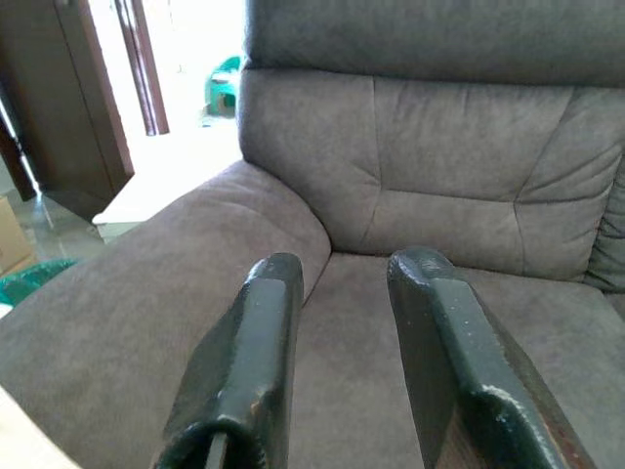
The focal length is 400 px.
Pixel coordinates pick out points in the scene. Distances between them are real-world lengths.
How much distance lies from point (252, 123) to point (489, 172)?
1.405 ft

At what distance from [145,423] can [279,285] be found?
1.132 feet

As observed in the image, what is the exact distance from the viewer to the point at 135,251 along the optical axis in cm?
49.5

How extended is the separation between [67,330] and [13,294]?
0.755 metres

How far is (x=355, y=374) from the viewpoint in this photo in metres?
0.473

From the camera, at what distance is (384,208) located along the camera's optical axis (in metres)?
0.694

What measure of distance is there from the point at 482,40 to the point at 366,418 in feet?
1.853

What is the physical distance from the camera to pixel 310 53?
68.7 cm

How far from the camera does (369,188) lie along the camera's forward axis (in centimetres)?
69.4

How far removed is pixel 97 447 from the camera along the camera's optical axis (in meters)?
0.324

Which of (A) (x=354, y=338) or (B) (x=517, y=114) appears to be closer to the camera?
(A) (x=354, y=338)

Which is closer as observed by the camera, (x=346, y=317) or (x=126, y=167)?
(x=346, y=317)

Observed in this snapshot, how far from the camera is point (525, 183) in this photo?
2.119 feet

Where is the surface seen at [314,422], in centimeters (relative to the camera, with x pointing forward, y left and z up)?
(43.0, -0.4, -21.6)

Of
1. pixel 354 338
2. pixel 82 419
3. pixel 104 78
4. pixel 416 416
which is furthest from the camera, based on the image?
pixel 104 78

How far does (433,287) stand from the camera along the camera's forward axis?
0.073 metres

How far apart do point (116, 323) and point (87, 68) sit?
1.027 meters

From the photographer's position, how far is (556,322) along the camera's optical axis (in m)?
0.550

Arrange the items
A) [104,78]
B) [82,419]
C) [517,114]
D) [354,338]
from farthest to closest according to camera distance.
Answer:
[104,78] → [517,114] → [354,338] → [82,419]

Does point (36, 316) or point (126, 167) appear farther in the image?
point (126, 167)

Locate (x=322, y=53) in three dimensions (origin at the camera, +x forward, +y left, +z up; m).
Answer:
(0.681, -0.019, 0.298)

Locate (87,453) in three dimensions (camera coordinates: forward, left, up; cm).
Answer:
(32.1, 18.4, -18.7)

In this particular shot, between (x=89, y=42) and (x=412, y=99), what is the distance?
0.932 m
